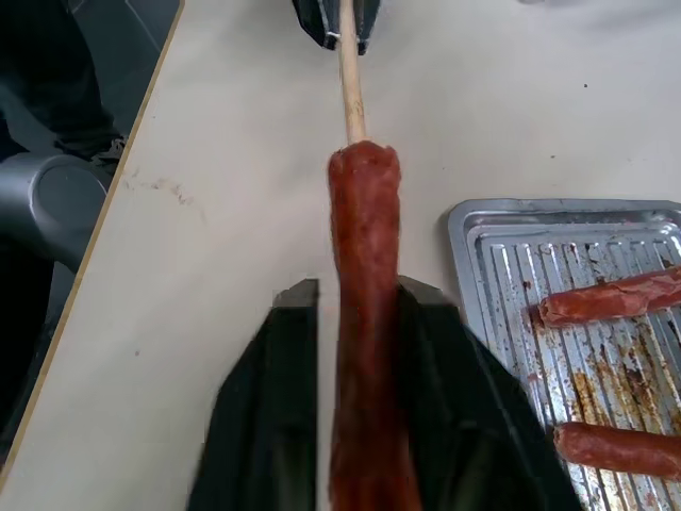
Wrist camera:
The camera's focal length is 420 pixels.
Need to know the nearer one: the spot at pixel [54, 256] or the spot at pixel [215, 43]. The spot at pixel [215, 43] is the nearer one.
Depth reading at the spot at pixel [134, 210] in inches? The camera is 8.1 in from the spot at pixel [134, 210].
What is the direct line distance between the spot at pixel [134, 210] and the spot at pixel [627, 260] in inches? Somewhere around 9.8 in.
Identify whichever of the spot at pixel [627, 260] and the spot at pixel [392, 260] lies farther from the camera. The spot at pixel [627, 260] is the farther one.
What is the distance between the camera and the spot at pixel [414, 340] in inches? The spot at pixel [414, 340] sits about 2.9 in away.
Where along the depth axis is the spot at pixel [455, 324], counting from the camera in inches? 3.0 in from the camera.
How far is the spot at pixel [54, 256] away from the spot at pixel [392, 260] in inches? Looks like 13.8 in.
